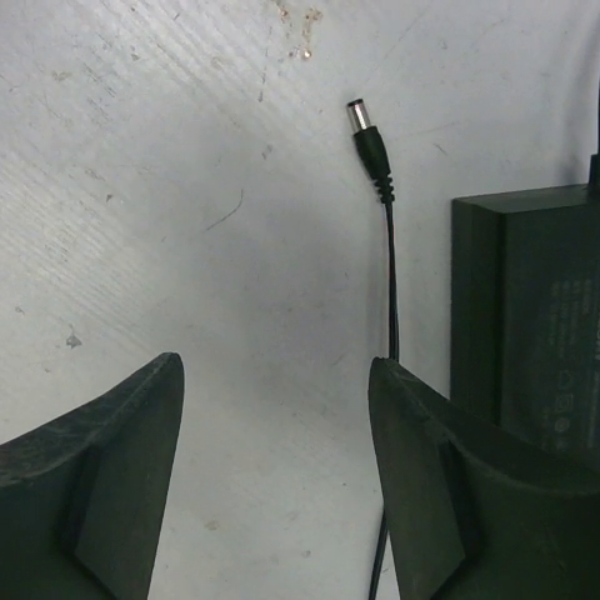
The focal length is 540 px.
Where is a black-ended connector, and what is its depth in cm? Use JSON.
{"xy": [365, 131], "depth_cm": 17.5}
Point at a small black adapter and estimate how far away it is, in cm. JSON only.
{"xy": [556, 246], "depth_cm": 16.3}
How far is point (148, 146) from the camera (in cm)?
17.2
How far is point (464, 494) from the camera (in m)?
0.072
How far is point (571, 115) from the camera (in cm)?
18.8
